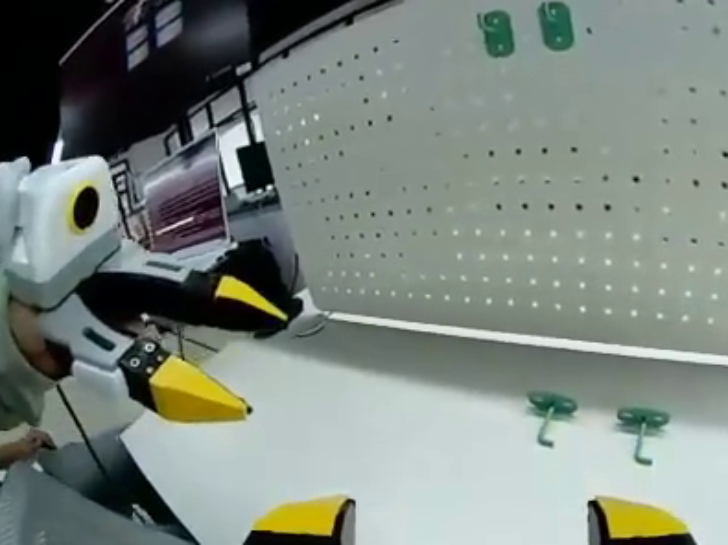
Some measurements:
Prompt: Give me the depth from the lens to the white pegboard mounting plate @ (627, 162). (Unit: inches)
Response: about 9.9 inches

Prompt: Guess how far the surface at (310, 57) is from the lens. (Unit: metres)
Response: about 0.409 metres

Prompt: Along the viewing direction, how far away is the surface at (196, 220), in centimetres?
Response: about 79.0 centimetres

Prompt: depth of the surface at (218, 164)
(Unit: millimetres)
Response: about 735 millimetres

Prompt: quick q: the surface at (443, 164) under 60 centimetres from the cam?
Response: yes

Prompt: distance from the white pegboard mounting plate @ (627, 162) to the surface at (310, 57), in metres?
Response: about 0.356 metres

